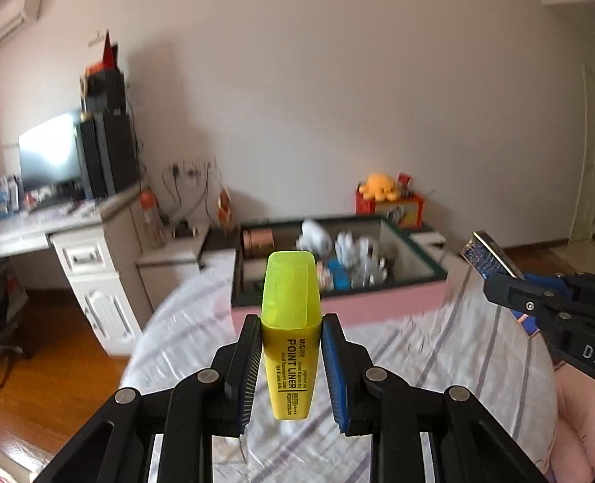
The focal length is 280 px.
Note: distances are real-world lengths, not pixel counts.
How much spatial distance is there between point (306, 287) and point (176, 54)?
4.763 ft

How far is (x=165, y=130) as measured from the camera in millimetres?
1191

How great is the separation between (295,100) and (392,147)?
1.875ft

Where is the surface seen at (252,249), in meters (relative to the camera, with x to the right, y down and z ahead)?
(-0.076, 0.013, 0.468)

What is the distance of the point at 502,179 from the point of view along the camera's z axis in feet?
5.138

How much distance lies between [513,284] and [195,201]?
1.406m

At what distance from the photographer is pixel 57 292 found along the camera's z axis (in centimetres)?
144.9

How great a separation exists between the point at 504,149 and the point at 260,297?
80.48 inches

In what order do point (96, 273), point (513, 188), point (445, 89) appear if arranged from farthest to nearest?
point (513, 188)
point (445, 89)
point (96, 273)

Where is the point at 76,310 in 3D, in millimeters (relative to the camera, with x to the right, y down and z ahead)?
(-1431, 433, 1342)

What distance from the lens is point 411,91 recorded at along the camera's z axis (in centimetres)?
128.0

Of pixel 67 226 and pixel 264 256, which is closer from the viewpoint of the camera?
pixel 264 256

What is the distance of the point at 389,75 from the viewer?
4.045 feet

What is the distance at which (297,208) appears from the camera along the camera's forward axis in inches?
57.48

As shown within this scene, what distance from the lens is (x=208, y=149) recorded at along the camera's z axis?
1268 mm

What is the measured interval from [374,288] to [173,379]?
0.246 meters

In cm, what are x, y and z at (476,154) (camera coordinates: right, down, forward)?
(116.2, -56.9, 147.3)

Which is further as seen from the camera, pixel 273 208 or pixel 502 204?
pixel 502 204

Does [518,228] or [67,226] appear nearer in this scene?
[67,226]

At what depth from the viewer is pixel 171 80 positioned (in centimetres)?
109.6

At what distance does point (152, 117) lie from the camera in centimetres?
115.2

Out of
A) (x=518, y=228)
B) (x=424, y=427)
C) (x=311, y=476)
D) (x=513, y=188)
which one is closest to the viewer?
(x=424, y=427)

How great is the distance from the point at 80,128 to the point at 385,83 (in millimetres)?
1468
